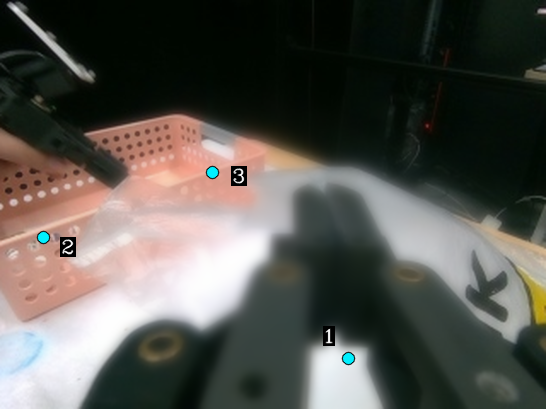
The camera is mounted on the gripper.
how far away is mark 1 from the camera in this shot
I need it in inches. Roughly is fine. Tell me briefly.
Estimated at 11 inches.
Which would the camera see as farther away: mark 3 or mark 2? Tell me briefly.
I think mark 3.
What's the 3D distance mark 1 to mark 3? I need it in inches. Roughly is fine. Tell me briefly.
Approximately 9 inches.
